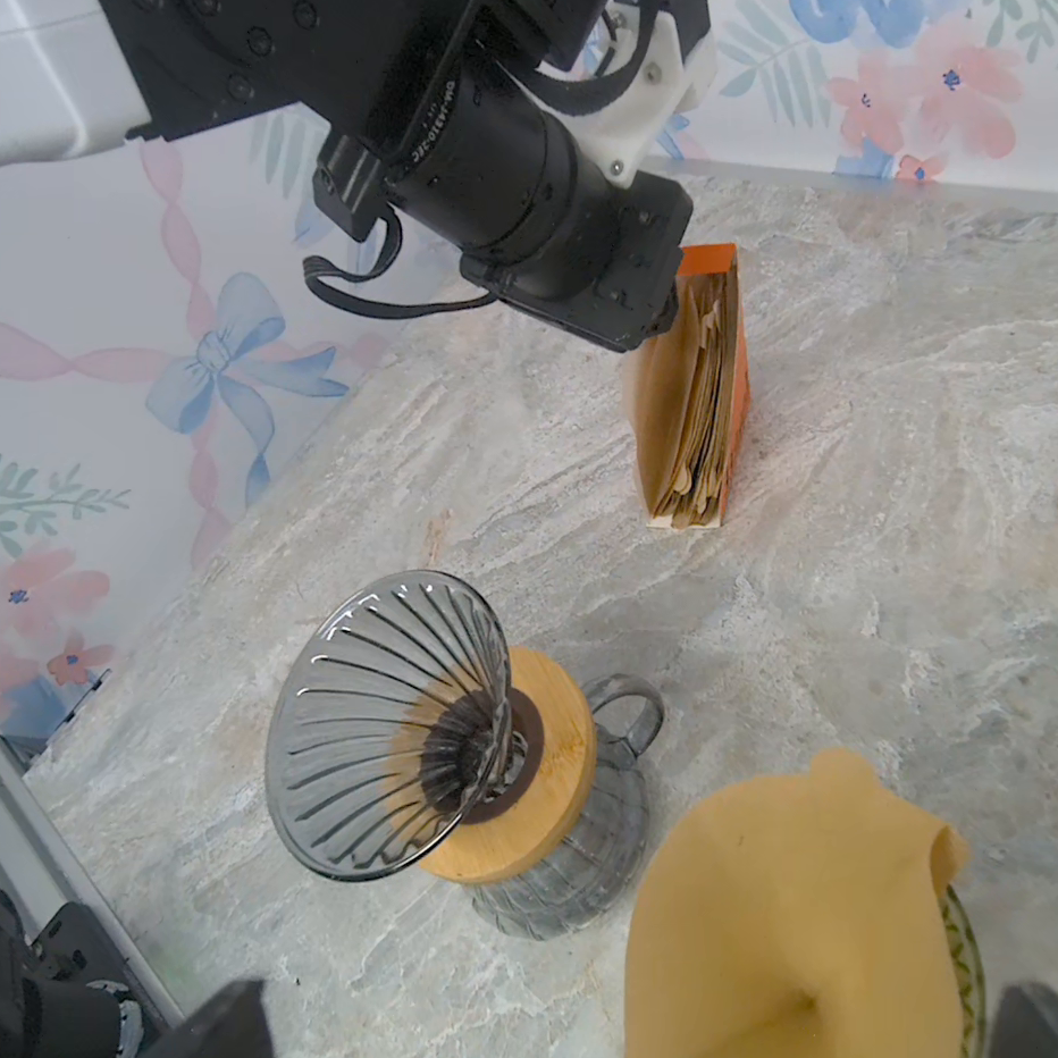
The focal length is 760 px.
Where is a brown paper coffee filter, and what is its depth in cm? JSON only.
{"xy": [794, 1017], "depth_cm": 25.2}
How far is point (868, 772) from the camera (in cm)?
21.3
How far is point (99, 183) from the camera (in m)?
0.562
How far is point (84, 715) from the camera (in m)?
0.598
